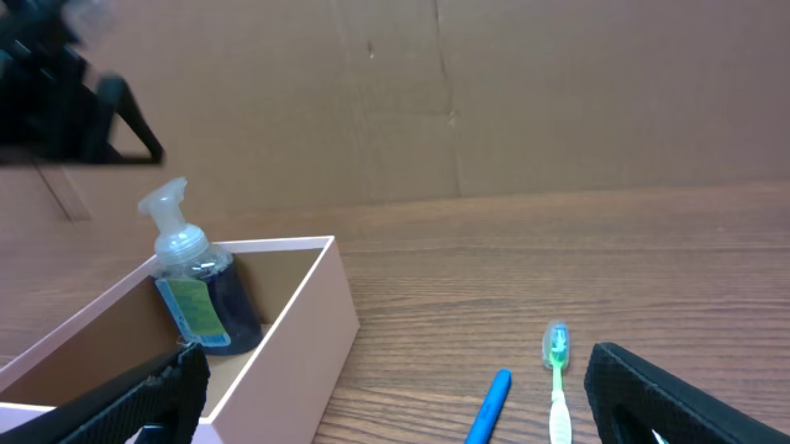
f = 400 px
Q1. Is the bottle seen at (x=195, y=278) in the direction the gripper goes when it moves right in the camera image?
A1. no

Q2. If the gripper moved sideways into the bottle seen at (x=195, y=278), which side of the gripper, left or right, would trail behind the contact, as the camera sees it?
A2. right

